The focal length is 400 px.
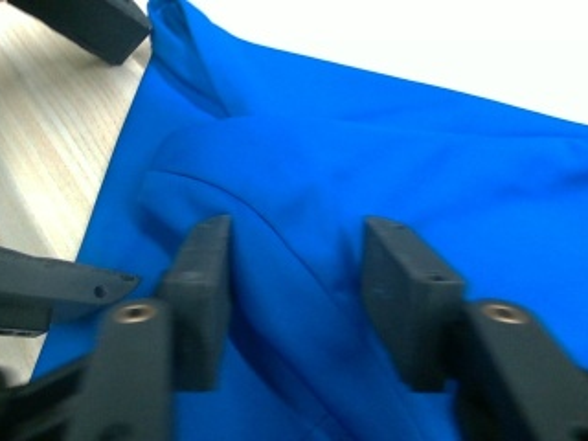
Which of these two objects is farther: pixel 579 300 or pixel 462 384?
pixel 579 300

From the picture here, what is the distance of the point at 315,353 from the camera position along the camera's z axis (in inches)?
3.51

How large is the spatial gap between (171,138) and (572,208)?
13.8 cm

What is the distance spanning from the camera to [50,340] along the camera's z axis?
103 mm

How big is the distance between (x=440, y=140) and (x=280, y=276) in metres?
0.08

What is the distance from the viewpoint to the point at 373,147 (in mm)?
123

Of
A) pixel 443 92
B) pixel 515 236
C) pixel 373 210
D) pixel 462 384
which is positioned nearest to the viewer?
pixel 462 384

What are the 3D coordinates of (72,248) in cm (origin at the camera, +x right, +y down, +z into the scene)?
(-6.8, 0.9, 11.8)

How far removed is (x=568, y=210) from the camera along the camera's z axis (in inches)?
5.75

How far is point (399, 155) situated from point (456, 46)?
0.09 metres

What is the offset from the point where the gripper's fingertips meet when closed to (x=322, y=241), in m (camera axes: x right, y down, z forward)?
(0.007, -0.001, -0.013)

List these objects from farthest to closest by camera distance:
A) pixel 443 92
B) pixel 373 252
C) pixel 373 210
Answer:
pixel 443 92, pixel 373 210, pixel 373 252

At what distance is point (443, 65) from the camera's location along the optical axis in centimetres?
17.4

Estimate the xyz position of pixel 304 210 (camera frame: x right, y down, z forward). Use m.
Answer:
(0.002, -0.003, 0.101)

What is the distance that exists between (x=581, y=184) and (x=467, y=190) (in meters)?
0.05

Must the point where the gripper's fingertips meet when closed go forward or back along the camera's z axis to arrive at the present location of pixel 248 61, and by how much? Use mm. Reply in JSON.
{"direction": "forward", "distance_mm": 36}

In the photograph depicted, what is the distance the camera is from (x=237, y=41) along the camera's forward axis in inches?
6.04

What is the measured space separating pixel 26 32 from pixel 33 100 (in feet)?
0.12

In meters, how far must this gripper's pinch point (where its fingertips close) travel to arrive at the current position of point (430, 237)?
0.04

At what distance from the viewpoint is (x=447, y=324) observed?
7.0cm

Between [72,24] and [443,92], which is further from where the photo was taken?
[443,92]

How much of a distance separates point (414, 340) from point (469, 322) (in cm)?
1.0

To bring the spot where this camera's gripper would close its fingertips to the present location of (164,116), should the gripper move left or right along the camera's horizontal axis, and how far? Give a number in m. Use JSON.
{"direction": "left", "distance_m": 0.045}

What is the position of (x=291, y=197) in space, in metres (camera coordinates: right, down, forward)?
(-0.001, -0.006, 0.101)

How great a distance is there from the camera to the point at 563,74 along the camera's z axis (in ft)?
0.59

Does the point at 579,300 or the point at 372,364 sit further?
the point at 579,300

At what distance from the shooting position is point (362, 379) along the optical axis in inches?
3.50
